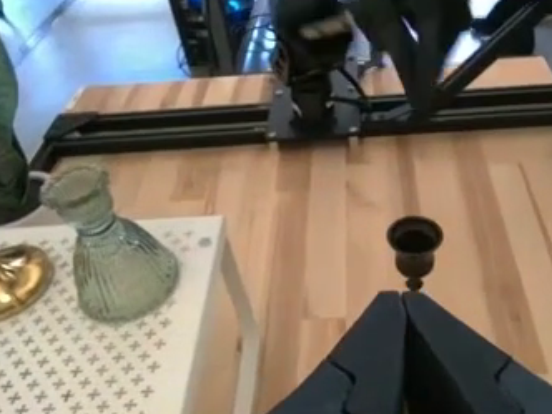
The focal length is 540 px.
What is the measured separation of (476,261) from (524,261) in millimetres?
51

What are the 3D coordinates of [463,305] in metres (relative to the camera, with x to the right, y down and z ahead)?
(0.189, 0.099, 0.519)

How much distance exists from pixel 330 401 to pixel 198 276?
33.5cm

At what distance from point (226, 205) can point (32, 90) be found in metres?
2.57

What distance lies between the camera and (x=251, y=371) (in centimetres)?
50.7

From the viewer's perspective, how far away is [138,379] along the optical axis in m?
0.34

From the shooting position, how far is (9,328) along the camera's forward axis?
0.39 m

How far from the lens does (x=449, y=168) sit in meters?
0.68

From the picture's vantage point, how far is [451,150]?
0.71m

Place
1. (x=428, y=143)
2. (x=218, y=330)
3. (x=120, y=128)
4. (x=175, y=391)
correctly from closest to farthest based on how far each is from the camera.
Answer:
(x=175, y=391)
(x=218, y=330)
(x=428, y=143)
(x=120, y=128)

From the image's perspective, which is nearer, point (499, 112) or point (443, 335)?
point (443, 335)

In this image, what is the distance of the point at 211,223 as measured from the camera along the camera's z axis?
431 millimetres

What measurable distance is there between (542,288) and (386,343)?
0.51 m

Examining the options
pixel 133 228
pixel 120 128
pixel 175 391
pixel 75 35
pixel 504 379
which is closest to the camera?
pixel 504 379

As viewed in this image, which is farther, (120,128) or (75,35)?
(75,35)

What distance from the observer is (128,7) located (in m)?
3.58

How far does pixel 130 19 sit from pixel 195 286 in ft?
10.99

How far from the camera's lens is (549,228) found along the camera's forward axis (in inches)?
22.52

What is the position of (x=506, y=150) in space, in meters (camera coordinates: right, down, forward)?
(0.308, -0.076, 0.688)

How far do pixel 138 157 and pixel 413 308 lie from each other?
751 mm

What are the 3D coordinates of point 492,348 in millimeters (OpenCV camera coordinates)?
(32, 21, 75)

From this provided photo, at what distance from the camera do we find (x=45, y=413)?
0.33 metres

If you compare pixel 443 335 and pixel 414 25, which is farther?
pixel 414 25
